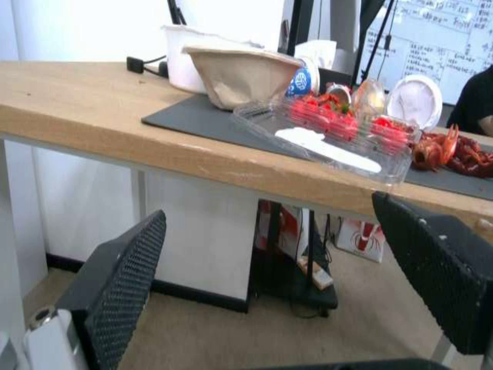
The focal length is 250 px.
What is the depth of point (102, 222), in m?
1.024
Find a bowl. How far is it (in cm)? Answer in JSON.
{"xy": [244, 75], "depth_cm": 35.8}
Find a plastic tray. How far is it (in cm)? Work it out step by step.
Location: (346, 147)
Opposite edges: (236, 108), (410, 161)
Apparent size = √((410 − 236)² + (161 − 108)²) = 182 px
Real size ≈ 19.6 cm
Depth = focal length × real size ÷ apparent size = 250 × 19.6 ÷ 182 = 26.9 cm
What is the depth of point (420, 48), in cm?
236.9
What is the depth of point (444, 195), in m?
0.239
